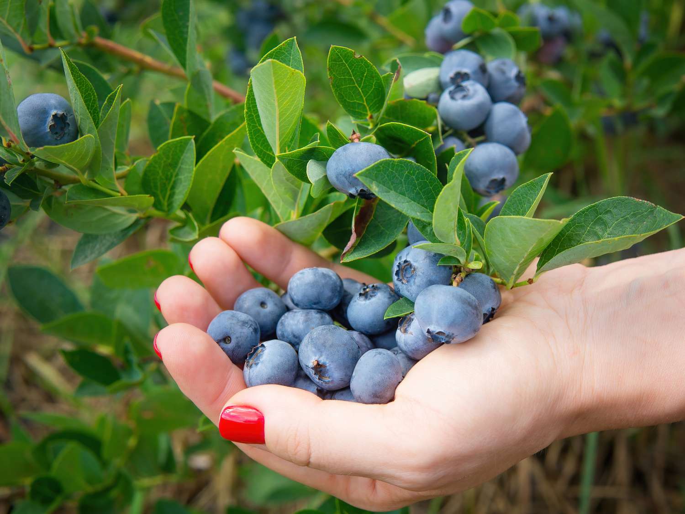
What's the distance to the blueberry at pixel 448,314 from the camera position, in inches? Format: JSON
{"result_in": 7.5}
To grasp the blueberry at pixel 448,314, what opening width is needed, in inches? Format: JSON
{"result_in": 0.7}
